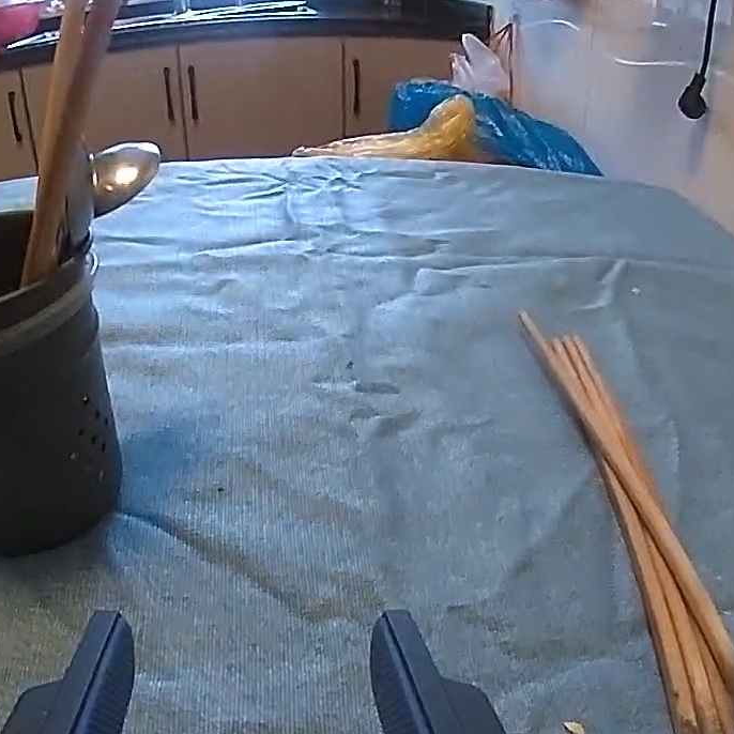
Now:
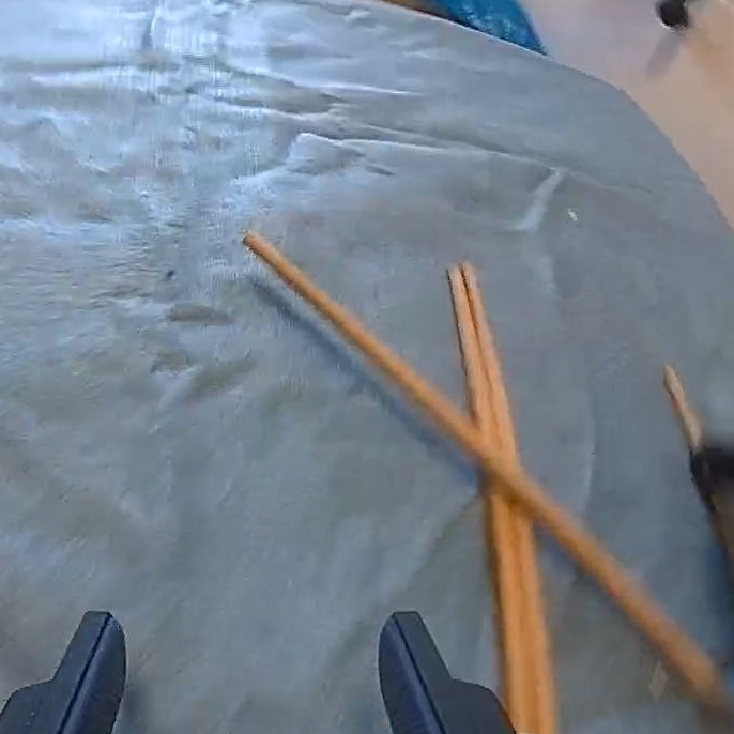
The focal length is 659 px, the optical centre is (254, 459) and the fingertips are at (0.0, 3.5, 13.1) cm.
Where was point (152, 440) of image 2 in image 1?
[358, 461]
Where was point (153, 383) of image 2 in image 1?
[352, 428]
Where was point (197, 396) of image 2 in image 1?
[383, 434]
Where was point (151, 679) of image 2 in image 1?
[382, 600]
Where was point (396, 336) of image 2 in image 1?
[516, 387]
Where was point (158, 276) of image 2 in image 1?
[342, 367]
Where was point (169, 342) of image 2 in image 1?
[358, 403]
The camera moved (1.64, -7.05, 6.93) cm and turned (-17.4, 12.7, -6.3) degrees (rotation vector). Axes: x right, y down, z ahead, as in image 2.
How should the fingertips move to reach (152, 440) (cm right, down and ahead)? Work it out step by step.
In image 1: (358, 461)
Lens distortion: small
Corrected for the turn = (358, 461) rotated by (17.4, -12.7, 6.3) degrees = (222, 259)
Disparity in y = 259 − 440 = -181 px
Pixels from centre = 259 − 459 = -200 px
Depth = (focal length × move down − pixels from centre × move ahead) ÷ disparity = (659 × (-7.05) − (-200) × 6.93) ÷ (-181) = (-4645.95 − (-1386)) ÷ (-181) = -3259.95 ÷ (-181) = 18.0 cm
Right of the camera = (x − centre x) × depth ÷ focal length = (152 − 254) × 18.0 ÷ 659 = -2.8 cm
Down from the camera = (y − centre y) × depth ÷ focal length = (440 − 459) × 18.0 ÷ 659 = -0.5 cm
From the fingertips = (right, down, depth) − fingertips = (-2.8, -0.5, 18.0) − (0.0, 3.5, 13.1) = (-2.8, -4.0, 4.9) cm
Would closing now pinch that exact spot? no
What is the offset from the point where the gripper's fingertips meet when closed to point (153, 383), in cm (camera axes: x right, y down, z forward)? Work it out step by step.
In image 1: (352, 428)
Lens distortion: small
Corrected for the turn = (352, 428) rotated by (17.4, -12.7, 6.3) degrees = (220, 222)
Disparity in y = 222 − 383 = -161 px
Pixels from centre = 222 − 459 = -237 px
Depth = (focal length × move down − pixels from centre × move ahead) ÷ disparity = (659 × (-7.05) − (-237) × 6.93) ÷ (-161) = (-4645.95 − (-1642.41)) ÷ (-161) = -3003.54 ÷ (-161) = 18.7 cm
Right of the camera = (x − centre x) × depth ÷ focal length = (153 − 254) × 18.7 ÷ 659 = -2.9 cm
Down from the camera = (y − centre y) × depth ÷ focal length = (383 − 459) × 18.7 ÷ 659 = -2.2 cm
From the fingertips = (right, down, depth) − fingertips = (-2.9, -2.2, 18.7) − (0.0, 3.5, 13.1) = (-2.9, -5.7, 5.6) cm
Would closing now pinch that exact spot? no
